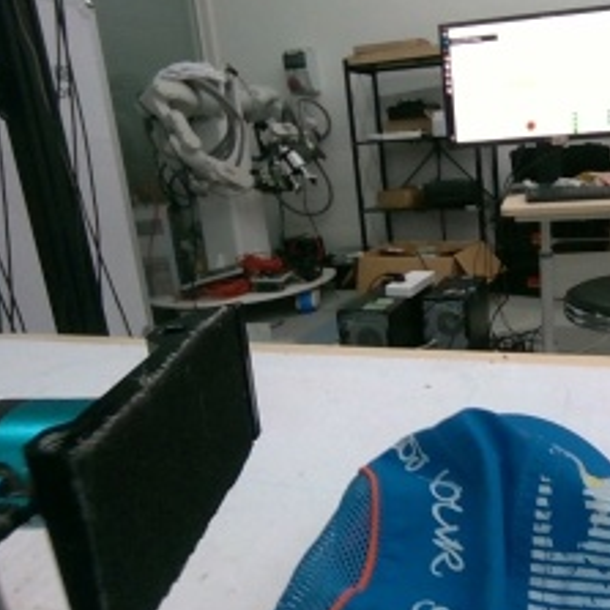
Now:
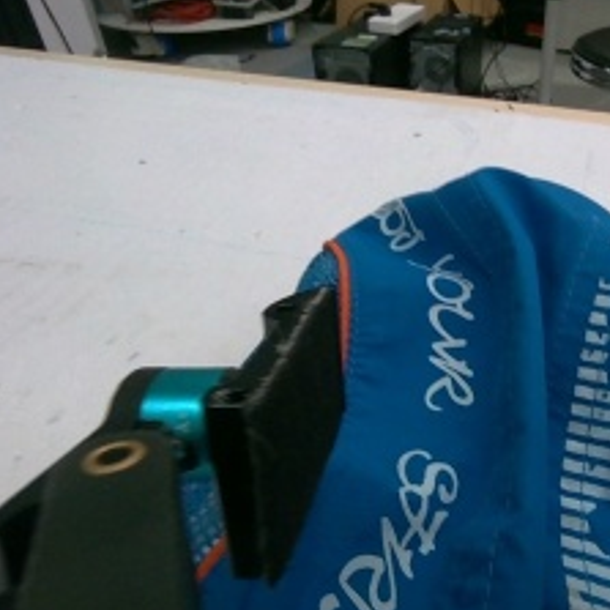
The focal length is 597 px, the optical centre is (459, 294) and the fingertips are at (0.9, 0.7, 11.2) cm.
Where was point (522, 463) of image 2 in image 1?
[487, 602]
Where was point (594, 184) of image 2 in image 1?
[573, 415]
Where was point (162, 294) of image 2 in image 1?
[226, 527]
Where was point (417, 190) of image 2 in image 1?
[423, 427]
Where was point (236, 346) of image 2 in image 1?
[286, 564]
